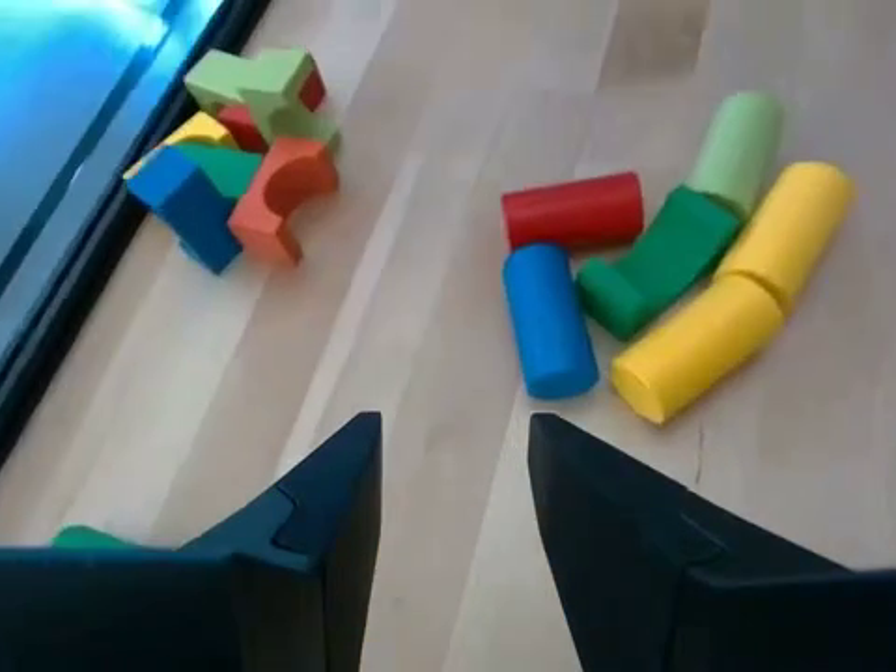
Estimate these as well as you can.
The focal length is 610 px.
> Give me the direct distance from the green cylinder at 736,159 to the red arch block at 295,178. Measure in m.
The vector from the green cylinder at 736,159 to the red arch block at 295,178 has a length of 0.209 m.
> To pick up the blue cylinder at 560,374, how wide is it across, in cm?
The real width of the blue cylinder at 560,374 is roughly 2.8 cm.
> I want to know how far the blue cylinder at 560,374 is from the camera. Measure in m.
Measured from the camera, the blue cylinder at 560,374 is 0.233 m away.
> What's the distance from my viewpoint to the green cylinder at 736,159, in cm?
The z-distance from the camera to the green cylinder at 736,159 is 25.4 cm.
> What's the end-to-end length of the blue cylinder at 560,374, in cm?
End to end, the blue cylinder at 560,374 spans about 6.5 cm.
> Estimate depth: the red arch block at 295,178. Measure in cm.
The z-distance from the camera to the red arch block at 295,178 is 32.3 cm.
